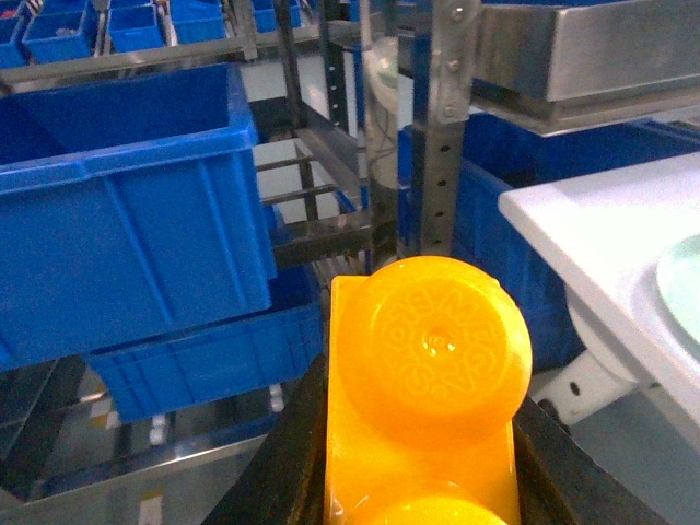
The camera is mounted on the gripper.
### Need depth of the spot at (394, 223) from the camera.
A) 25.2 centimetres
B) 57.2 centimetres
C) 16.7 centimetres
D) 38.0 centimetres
B) 57.2 centimetres

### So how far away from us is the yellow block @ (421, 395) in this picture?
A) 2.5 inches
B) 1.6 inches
A) 2.5 inches

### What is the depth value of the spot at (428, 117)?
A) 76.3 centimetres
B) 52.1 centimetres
B) 52.1 centimetres

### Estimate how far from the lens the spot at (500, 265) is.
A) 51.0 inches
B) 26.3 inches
B) 26.3 inches

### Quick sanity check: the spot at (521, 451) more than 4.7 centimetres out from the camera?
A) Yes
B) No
A) Yes

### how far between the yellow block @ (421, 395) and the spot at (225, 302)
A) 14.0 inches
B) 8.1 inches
A) 14.0 inches

